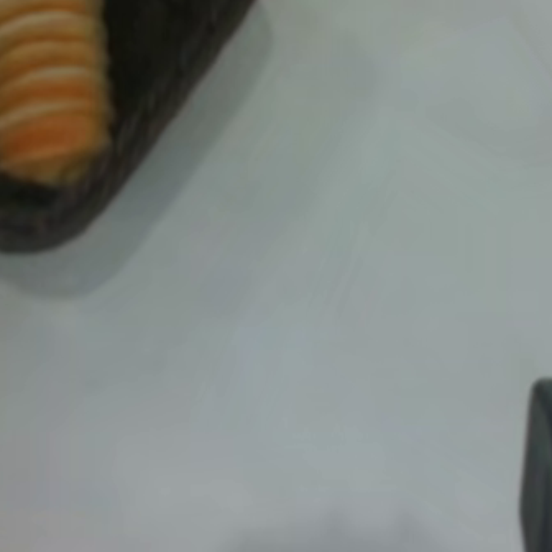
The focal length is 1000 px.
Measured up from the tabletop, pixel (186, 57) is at 9.8 cm.
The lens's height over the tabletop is 49.5 cm.
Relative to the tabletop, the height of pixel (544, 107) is 0.0 cm.
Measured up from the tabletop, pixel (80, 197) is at 9.4 cm.
